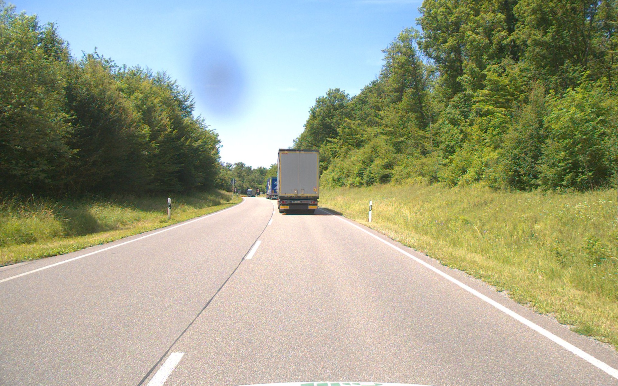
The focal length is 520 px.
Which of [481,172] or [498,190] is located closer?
[498,190]

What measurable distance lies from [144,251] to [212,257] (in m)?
2.26

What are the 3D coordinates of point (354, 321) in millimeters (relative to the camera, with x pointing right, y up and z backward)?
(480, -1480, -6142)

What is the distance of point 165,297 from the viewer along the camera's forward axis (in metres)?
7.46

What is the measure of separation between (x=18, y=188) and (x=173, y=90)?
1390 inches

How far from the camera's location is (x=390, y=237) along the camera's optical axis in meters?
17.5

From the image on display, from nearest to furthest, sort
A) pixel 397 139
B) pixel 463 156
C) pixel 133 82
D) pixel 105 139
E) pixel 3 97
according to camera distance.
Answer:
pixel 3 97
pixel 105 139
pixel 463 156
pixel 133 82
pixel 397 139

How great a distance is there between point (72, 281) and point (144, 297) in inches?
81.0

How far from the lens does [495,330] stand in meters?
5.77

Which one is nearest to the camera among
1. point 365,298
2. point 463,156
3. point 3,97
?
point 365,298

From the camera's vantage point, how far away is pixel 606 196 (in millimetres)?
16369

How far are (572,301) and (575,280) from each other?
226cm

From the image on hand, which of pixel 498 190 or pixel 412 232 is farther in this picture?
pixel 498 190

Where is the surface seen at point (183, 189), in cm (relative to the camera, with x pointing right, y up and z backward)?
(-1548, -2, -6177)

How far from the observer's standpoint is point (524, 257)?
38.1 feet

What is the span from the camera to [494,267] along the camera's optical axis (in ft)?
35.1

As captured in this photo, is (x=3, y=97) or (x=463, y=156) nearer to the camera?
(x=3, y=97)

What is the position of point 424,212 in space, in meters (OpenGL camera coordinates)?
(5.97, -1.14, -28.03)

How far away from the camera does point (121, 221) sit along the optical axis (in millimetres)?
24921

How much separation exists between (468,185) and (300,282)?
24861 millimetres

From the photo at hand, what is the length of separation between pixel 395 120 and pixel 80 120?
184ft

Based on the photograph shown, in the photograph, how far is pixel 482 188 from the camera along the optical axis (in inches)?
1098

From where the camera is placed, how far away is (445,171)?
3434 cm
